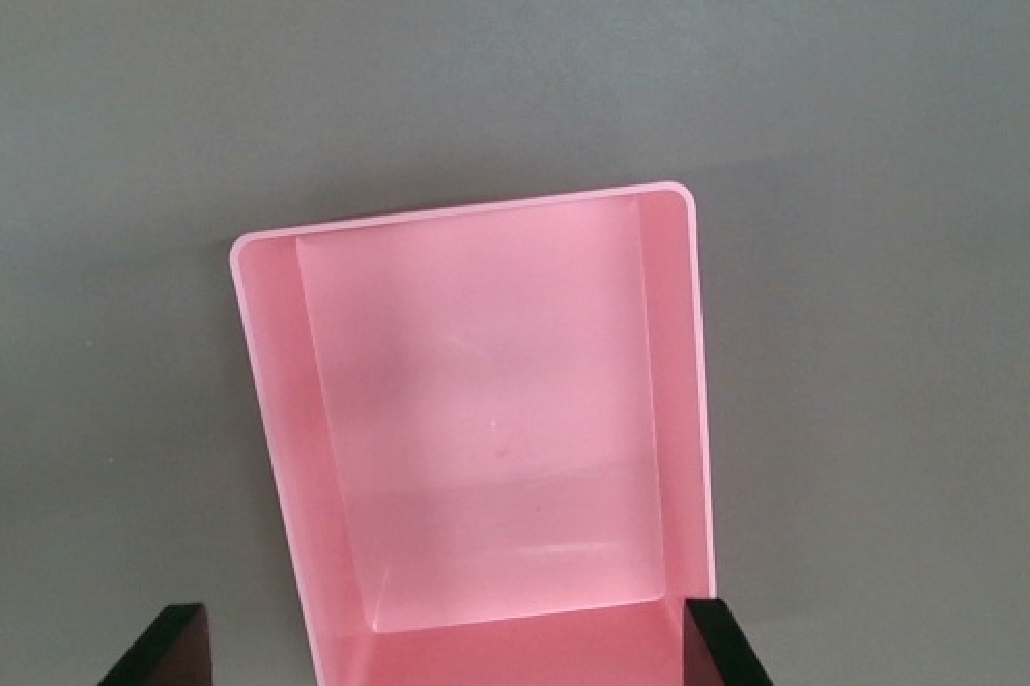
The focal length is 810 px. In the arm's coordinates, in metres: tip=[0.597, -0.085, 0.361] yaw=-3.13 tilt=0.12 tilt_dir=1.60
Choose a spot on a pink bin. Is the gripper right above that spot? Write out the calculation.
Pink bin: at (496, 446)
Spot straight below the gripper: (476, 281)
Gap right in the image ≈ 0.012 m
Gap up in the image ≈ -0.115 m
Image right, in the arm's axes = (cos(yaw), sin(yaw)) = (cos(-3.13), sin(-3.13)) = (-1.000, -0.012)
Image up, in the arm's axes = (-sin(yaw), cos(yaw)) = (0.012, -1.000)
Move = gap right × image right + gap up × image up = 0.012 × (-1.000, -0.012) + (-0.115) × (0.012, -1.000) = (-0.013, 0.115) m
Target = tip + move = (0.597, -0.085) + (-0.013, 0.115) = (0.584, 0.030) m
Length of the move = √((-0.013)² + 0.115²) = 0.116 m
Lined up (within 0.02 m)? 0.116 ≥ 0.02, so no
